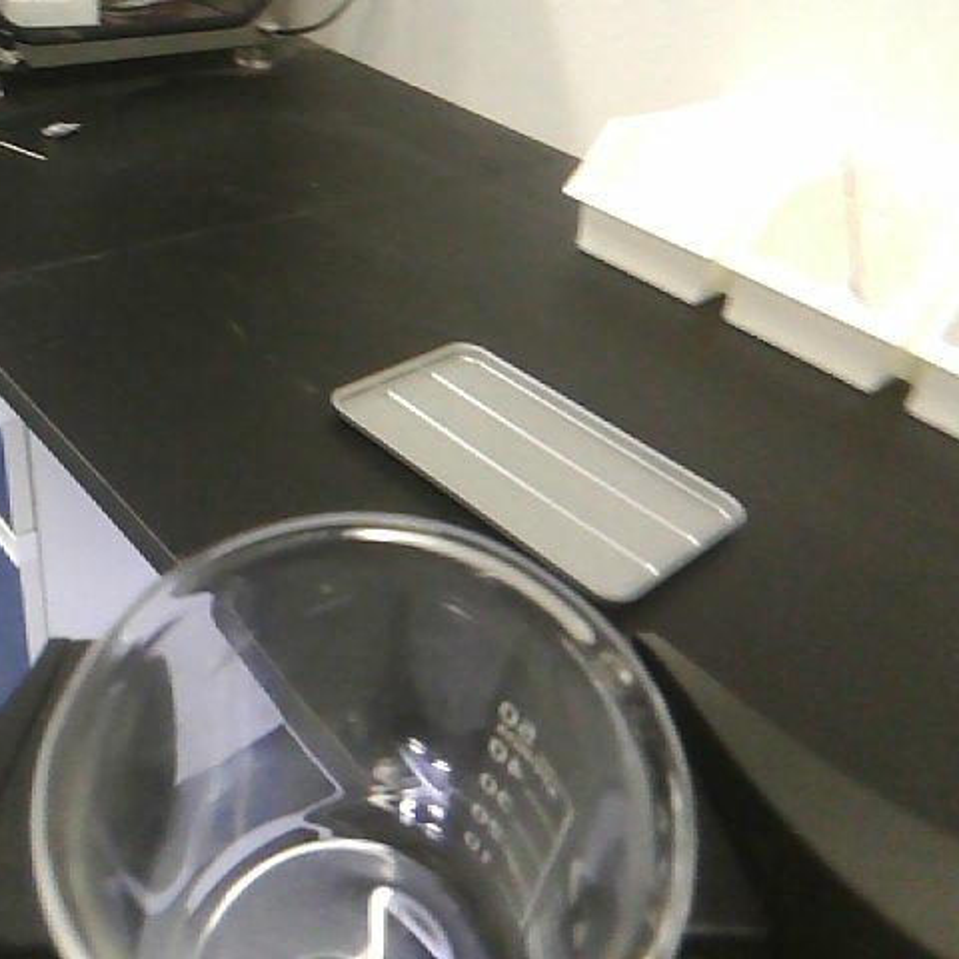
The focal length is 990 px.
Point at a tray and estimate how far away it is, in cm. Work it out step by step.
Location: (534, 466)
Endpoints: (374, 374), (690, 562)
Size in the image = √((690 − 374)² + (562 − 374)²) = 368 px
Physical size ≈ 25.6 cm
Depth = focal length × physical size / size in the image = 990 × 25.6 / 368 = 68.9 cm
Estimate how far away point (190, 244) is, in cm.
90.0
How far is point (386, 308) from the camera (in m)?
0.847
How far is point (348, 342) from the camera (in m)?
0.789
